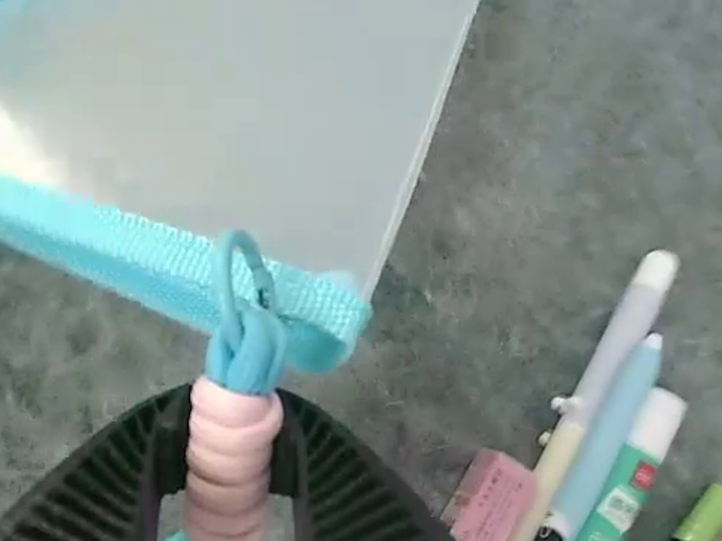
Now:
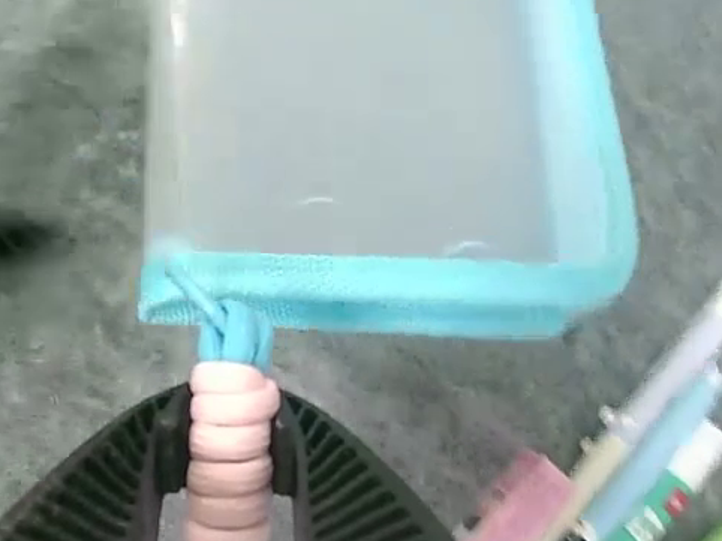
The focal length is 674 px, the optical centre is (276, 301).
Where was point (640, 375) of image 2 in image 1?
[584, 359]
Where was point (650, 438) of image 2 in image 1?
[604, 416]
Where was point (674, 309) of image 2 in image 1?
[603, 288]
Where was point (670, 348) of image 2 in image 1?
[606, 324]
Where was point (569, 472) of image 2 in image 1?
[533, 468]
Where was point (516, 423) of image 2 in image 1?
[468, 425]
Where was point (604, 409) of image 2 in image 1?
[556, 401]
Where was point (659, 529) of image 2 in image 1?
[633, 507]
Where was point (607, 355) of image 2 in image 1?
[545, 342]
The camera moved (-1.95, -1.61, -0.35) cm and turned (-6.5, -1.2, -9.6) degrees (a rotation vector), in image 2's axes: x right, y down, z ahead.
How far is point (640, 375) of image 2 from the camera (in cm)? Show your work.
Same point in image 1: (584, 359)
Lens distortion: small
Without the rotation = (584, 359) rotated by (6.5, 1.2, 9.6) degrees = (591, 335)
Disparity in x = 591 − 640 = -49 px
Pixels from centre = 591 − 276 = 315 px
Depth = (focal length × move right − pixels from centre × move ahead) ÷ disparity = (674 × (-1.95) − 315 × (-0.35)) ÷ (-49) = (-1314.3 − (-110.25)) ÷ (-49) = -1204.05 ÷ (-49) = 24.6 cm
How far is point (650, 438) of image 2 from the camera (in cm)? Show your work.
Same point in image 1: (604, 416)
Lens distortion: small
Without the rotation = (604, 416) rotated by (6.5, 1.2, 9.6) degrees = (598, 393)
Disparity in x = 598 − 650 = -52 px
Pixels from centre = 598 − 276 = 322 px
Depth = (focal length × move right − pixels from centre × move ahead) ÷ disparity = (674 × (-1.95) − 322 × (-0.35)) ÷ (-52) = (-1314.3 − (-112.7)) ÷ (-52) = -1201.6 ÷ (-52) = 23.1 cm
